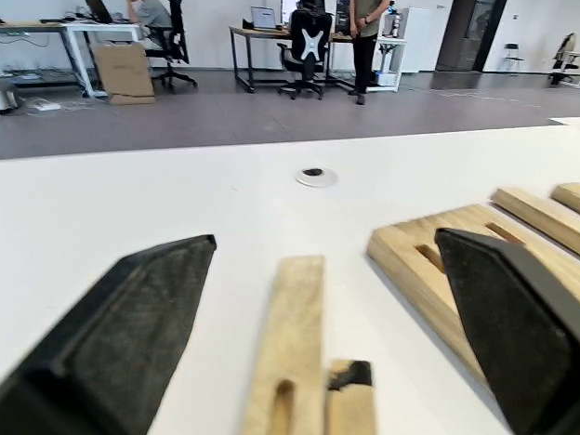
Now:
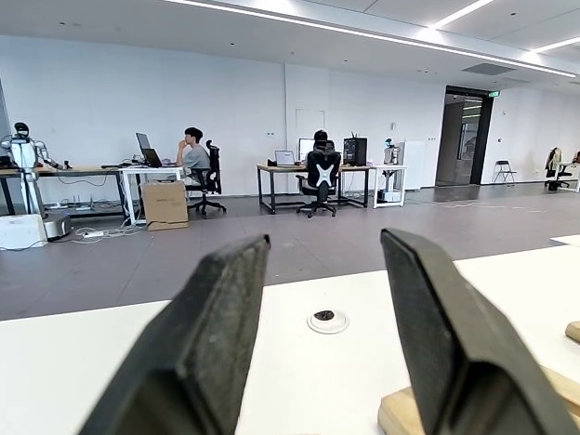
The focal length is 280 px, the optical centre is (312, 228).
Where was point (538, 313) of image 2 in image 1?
[526, 178]
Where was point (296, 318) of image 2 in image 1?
[283, 174]
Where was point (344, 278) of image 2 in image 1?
[334, 141]
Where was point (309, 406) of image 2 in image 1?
[298, 241]
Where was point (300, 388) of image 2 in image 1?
[289, 227]
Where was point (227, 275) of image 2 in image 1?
on the gripper
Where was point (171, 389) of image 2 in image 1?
on the gripper
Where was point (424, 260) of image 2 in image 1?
on the gripper
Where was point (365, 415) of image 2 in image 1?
[352, 248]
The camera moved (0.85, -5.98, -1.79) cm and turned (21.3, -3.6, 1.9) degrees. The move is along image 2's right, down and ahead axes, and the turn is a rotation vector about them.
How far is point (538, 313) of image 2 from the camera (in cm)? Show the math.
In image 1: (526, 178)
Lens distortion: small
Corrected for the turn = (526, 178) rotated by (-21.3, 3.6, -1.9) degrees = (555, 276)
Shift in y = 276 - 313 = -37 px
Pixels from centre = 276 - 228 = 48 px
Depth = (focal length × move down - pixels from centre × move ahead) / shift = (280 × (-5.98) - 48 × (-1.79)) / (-37) = (-1674.4 - (-85.92)) / (-37) = -1588.48 / (-37) = 42.9 cm
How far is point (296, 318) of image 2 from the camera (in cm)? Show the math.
In image 1: (283, 174)
Lens distortion: small
Corrected for the turn = (283, 174) rotated by (-21.3, 3.6, -1.9) degrees = (301, 280)
Shift in y = 280 - 318 = -38 px
Pixels from centre = 280 - 228 = 52 px
Depth = (focal length × move down - pixels from centre × move ahead) / shift = (280 × (-5.98) - 52 × (-1.79)) / (-38) = (-1674.4 - (-93.08)) / (-38) = -1581.32 / (-38) = 41.6 cm
